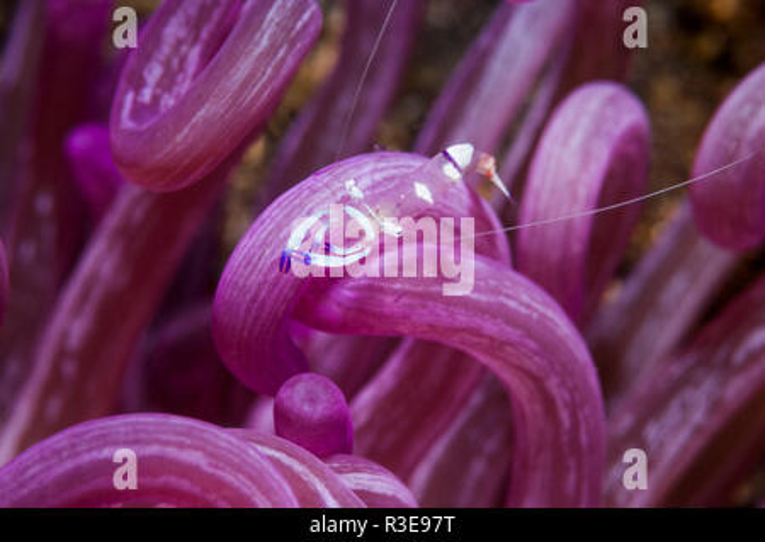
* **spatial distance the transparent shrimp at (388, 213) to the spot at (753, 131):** 4.2 centimetres
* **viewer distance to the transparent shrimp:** 11.7 centimetres
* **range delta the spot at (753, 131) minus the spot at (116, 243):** -2.8 centimetres
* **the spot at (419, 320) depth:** 12.0 centimetres
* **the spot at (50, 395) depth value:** 16.5 centimetres
